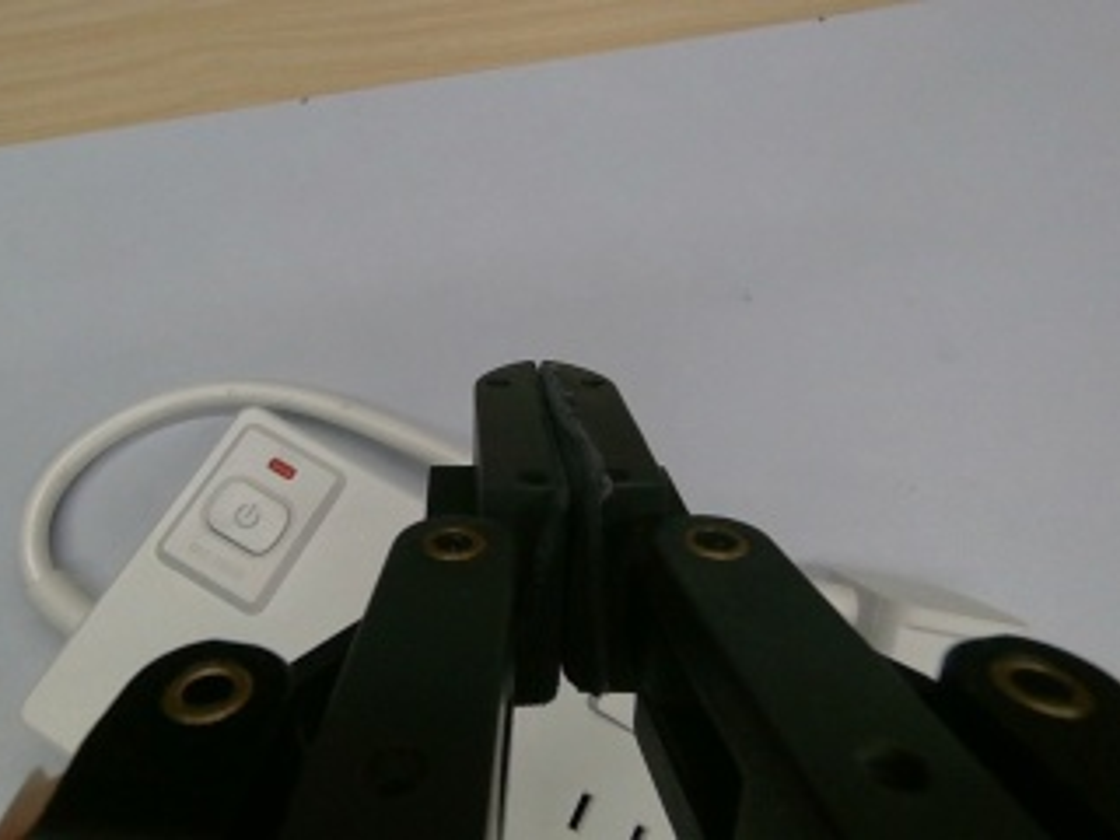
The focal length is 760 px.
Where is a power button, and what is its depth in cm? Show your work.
Location: (246, 516)
Opposite edges: (216, 496), (278, 535)
Apparent span = √((278 - 216)² + (535 - 496)²) = 73 px
Physical span ≈ 1.7 cm
Distance = focal length × physical span / apparent span = 760 × 1.7 / 73 = 17.7 cm
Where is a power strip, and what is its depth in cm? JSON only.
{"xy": [253, 568], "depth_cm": 17.1}
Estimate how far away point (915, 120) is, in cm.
27.1
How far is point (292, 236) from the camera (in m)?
0.236
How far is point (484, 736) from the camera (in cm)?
5.2
